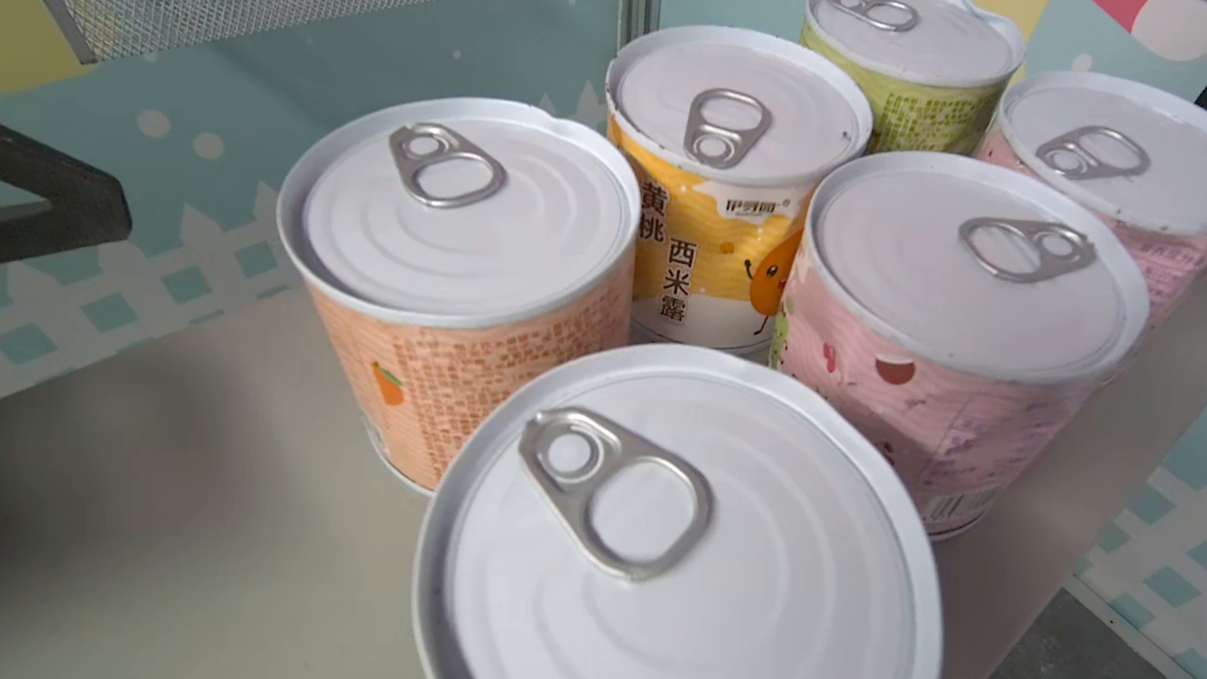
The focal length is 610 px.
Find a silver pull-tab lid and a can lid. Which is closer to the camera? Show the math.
Silver pull-tab lid: at (619, 446), depth ~ 10.1 cm
Can lid: at (970, 261), depth ~ 13.9 cm
Depths: 10.1 < 13.9
Closer: silver pull-tab lid
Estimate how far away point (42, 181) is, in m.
0.150
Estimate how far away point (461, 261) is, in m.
0.124
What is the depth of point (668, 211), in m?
0.163
